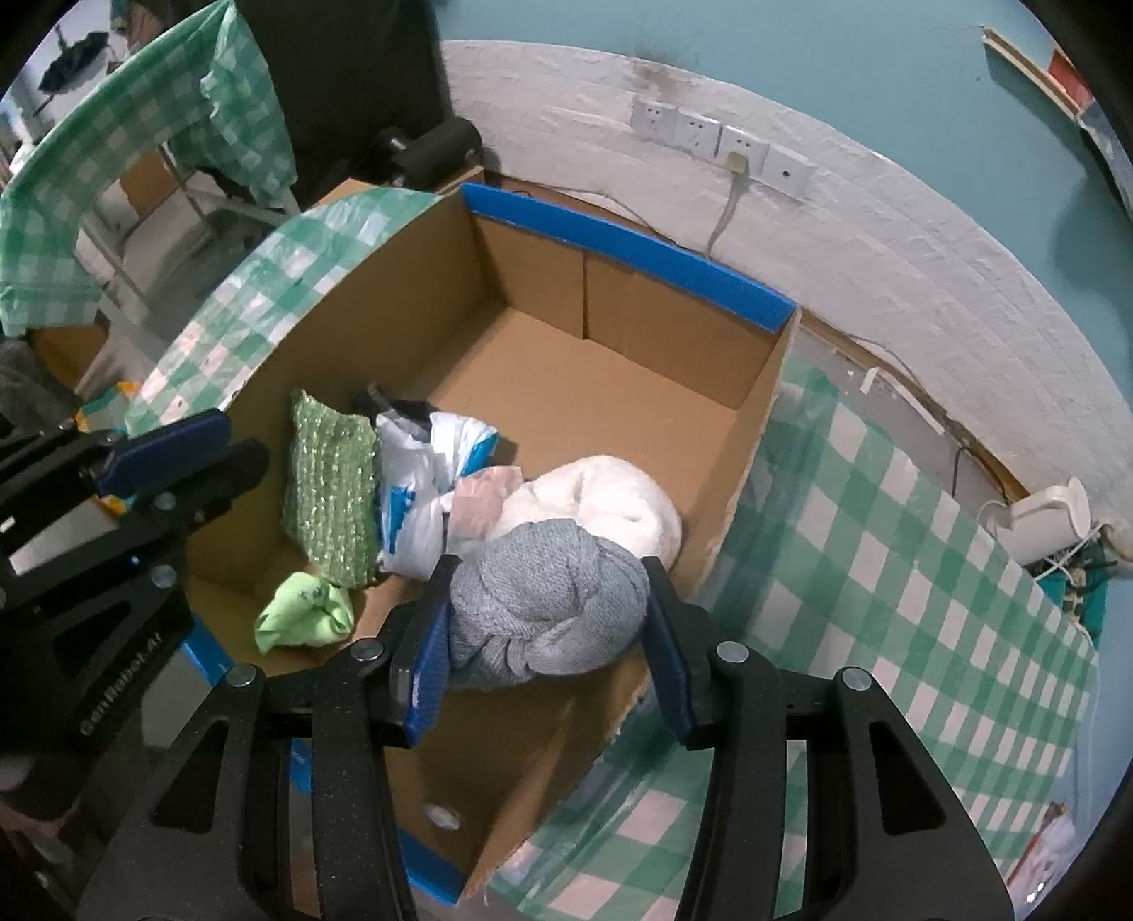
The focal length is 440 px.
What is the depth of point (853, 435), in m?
0.253
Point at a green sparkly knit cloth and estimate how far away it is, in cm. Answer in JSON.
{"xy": [328, 500], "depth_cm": 22.2}
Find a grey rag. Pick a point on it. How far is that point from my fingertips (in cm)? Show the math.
Where the fingertips would meet: at (551, 579), depth ~ 12.9 cm
Grey rag: at (552, 599), depth ~ 8.9 cm
Forward = object depth - fingertip depth = 8.9 - 12.9 = -4.0 cm
Right of the fingertips ~ 0.0 cm
Down from the fingertips ~ -0.7 cm
Total distance = sqrt(forward**2 + right**2 + down**2) = sqrt((-4.0)**2 + 0.0**2 + (-0.7)**2) = 4.1 cm
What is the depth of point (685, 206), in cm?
72.4
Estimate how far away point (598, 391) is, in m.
0.297
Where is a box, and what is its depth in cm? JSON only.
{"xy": [564, 327], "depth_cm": 31.5}
